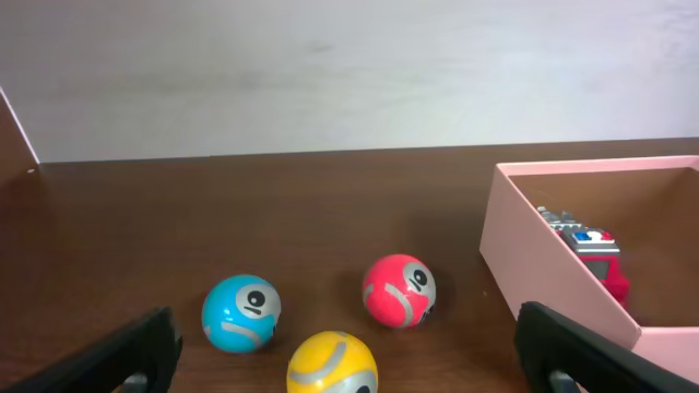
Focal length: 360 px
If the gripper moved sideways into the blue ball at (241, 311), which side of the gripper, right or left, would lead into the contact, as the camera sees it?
left
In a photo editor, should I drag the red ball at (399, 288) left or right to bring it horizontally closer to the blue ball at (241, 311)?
left
